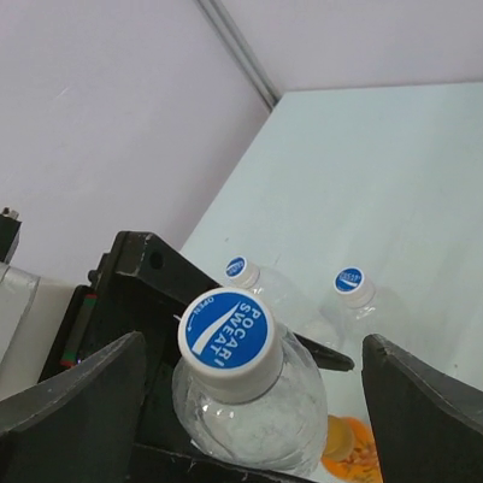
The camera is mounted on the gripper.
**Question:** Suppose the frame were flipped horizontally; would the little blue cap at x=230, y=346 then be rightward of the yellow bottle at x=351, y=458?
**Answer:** yes

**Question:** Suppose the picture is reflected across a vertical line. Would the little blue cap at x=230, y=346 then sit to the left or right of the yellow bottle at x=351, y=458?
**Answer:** right

